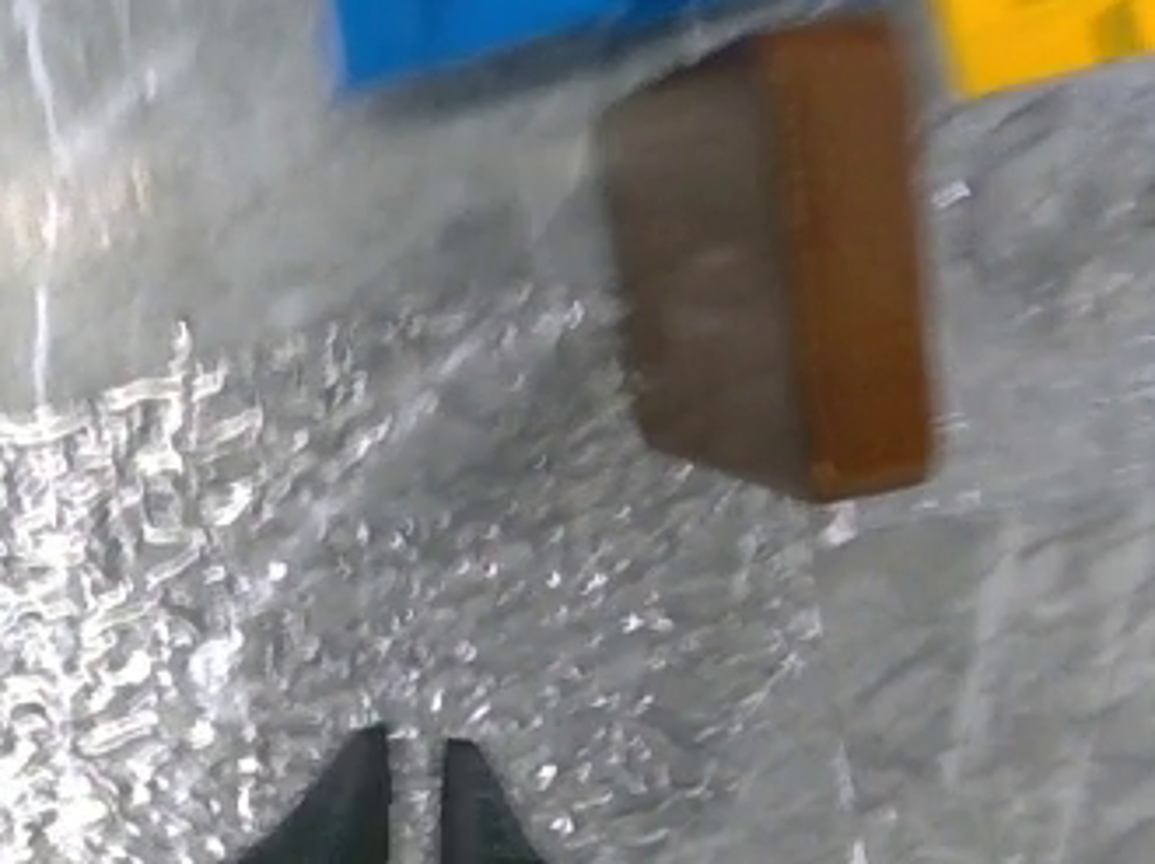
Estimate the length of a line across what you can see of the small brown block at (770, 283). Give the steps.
Physical size: about 5.7 cm
Edges: (746, 38), (792, 491)
Apparent size = sqrt((792 - 746)^2 + (491 - 38)^2) = 455 px
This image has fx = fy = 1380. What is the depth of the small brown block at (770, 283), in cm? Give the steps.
Distance = focal length * physical size / apparent size = 1380 * 5.7 / 455 = 17.3 cm
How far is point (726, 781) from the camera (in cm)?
27.3
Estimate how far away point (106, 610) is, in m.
0.246
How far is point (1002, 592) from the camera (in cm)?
27.4
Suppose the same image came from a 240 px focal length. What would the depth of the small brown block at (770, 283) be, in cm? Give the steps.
Distance = focal length * physical size / apparent size = 240 * 5.7 / 455 = 3.0 cm
